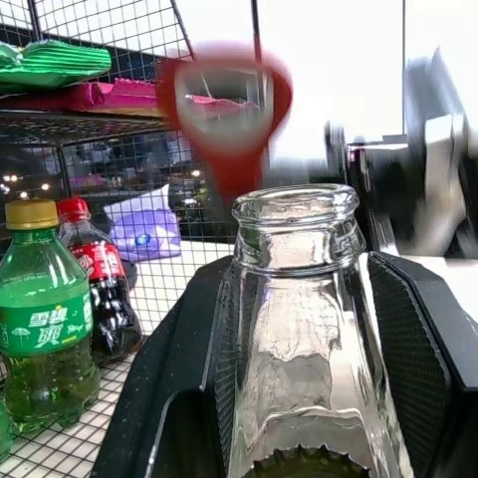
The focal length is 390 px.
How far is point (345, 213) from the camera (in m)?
0.084
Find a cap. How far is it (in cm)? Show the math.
Position in the image: (34, 213)
Edges: (30, 200), (32, 229)
Size in pixels = sqrt((32 - 30)**2 + (229 - 200)**2) = 29 px
Actual size ~ 1.9 cm
Depth = focal length * actual size / size in pixels = 390 * 1.9 / 29 = 25.6 cm
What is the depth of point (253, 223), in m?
0.087
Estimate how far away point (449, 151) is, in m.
0.146
